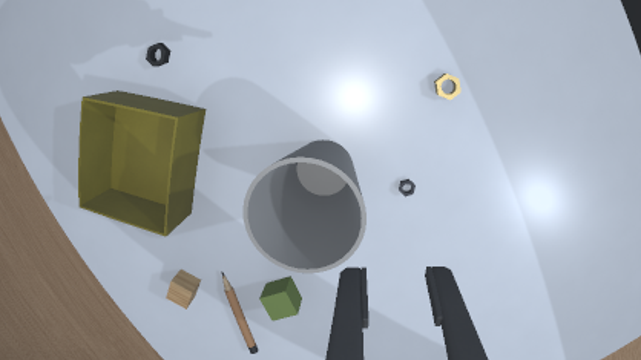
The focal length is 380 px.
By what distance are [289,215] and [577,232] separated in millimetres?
284

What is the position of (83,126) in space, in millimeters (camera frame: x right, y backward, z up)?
(-208, -289, 51)

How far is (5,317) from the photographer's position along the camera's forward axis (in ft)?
4.834

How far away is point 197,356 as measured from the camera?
417 millimetres

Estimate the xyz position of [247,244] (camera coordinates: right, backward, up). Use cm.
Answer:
(-7.1, -36.1, -6.2)

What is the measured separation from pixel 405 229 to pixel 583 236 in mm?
190

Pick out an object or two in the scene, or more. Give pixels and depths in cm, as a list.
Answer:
- pen [239, 316]: 37.7 cm
- nut [410, 190]: 32.4 cm
- cup [307, 209]: 30.6 cm
- bin [138, 158]: 34.5 cm
- block [281, 299]: 34.2 cm
- cube [183, 288]: 35.6 cm

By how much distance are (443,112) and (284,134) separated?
0.449 feet

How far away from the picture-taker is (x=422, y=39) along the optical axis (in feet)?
0.950

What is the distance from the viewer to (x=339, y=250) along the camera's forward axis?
238 millimetres

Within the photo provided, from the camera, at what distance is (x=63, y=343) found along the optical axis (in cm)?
143.8

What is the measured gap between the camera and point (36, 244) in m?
1.274

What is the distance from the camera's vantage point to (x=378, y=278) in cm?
35.6

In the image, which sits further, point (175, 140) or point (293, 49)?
point (293, 49)

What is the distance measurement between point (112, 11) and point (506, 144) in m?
0.388

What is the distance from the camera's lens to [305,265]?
0.236m
